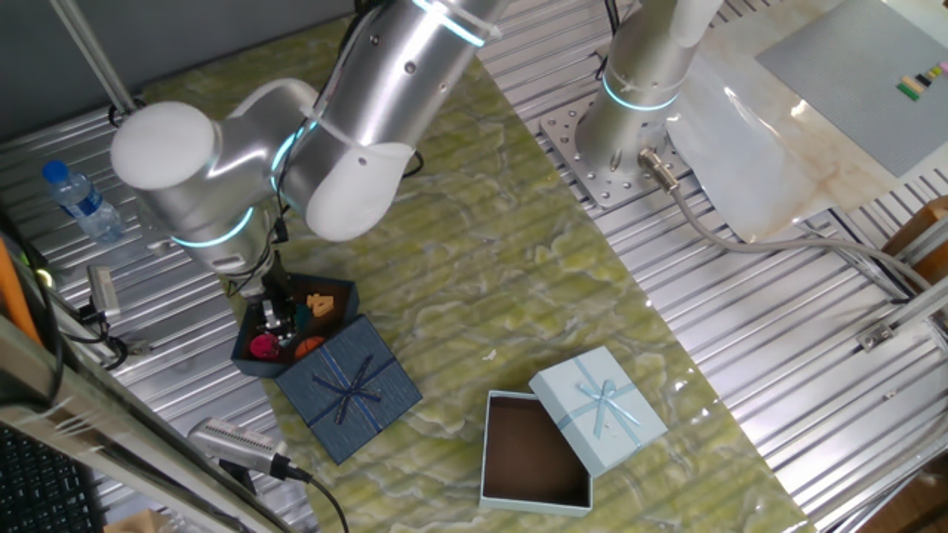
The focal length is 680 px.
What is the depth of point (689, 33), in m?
0.94
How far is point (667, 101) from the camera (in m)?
1.08
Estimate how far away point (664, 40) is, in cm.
95.5
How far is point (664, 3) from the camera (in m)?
0.90
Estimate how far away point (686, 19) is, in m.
0.90
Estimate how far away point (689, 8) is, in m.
0.88
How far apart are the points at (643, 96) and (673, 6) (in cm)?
18.2
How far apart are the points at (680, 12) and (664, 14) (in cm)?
2.8
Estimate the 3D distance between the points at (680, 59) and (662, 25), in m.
0.08
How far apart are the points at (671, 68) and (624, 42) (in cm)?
8.0
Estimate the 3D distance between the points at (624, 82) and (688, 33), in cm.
13.4
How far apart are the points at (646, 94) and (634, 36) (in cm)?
10.0
